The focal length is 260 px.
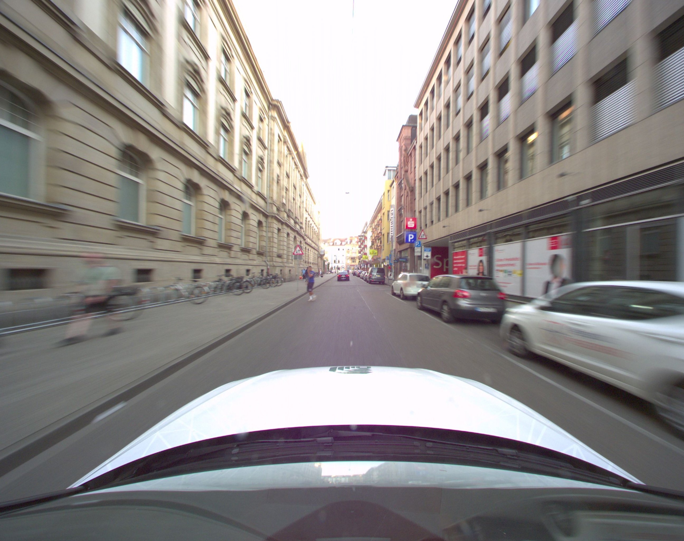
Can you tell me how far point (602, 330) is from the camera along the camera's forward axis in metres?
3.18

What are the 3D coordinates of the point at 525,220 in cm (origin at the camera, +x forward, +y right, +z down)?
(1100, 768, -207)

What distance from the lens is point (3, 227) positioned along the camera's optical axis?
18.7 feet

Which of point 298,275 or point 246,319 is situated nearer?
point 246,319

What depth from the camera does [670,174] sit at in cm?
616

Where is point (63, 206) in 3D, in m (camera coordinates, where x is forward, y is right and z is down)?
(6.86, -7.58, -1.66)

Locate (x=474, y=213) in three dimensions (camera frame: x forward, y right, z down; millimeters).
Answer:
(15282, 7631, -3241)

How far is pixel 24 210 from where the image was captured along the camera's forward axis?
6046mm

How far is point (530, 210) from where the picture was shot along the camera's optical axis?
1073 centimetres

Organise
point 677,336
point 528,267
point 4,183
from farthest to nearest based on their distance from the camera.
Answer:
point 528,267
point 4,183
point 677,336

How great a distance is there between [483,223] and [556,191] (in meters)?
5.10

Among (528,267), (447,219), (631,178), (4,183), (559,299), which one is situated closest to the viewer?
(559,299)

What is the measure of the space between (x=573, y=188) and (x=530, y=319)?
716cm

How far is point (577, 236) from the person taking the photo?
8.61m

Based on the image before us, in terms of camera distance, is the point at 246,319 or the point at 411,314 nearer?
the point at 246,319

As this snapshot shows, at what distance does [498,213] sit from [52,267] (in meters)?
16.6

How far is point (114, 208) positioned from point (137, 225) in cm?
88

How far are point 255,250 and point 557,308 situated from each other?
20807mm

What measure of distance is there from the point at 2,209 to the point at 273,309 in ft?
22.4

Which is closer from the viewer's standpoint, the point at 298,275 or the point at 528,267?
the point at 528,267

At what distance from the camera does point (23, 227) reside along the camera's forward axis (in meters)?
6.06

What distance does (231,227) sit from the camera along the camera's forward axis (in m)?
16.9

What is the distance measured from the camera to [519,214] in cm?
1150
